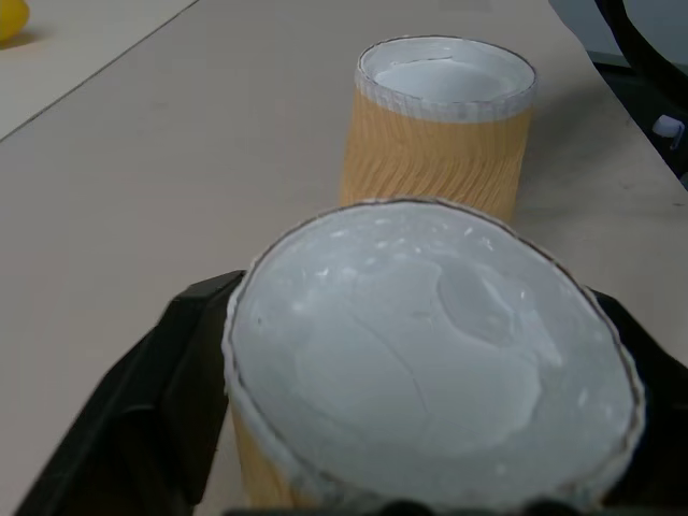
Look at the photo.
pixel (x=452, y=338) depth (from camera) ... 6.5 centimeters
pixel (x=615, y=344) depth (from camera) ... 6.4 centimeters
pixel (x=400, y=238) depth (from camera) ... 7.6 centimeters
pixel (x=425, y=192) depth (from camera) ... 12.7 centimeters
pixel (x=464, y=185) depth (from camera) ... 12.6 centimeters
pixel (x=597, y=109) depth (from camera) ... 28.8 centimeters
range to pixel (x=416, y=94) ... 12.3 centimeters
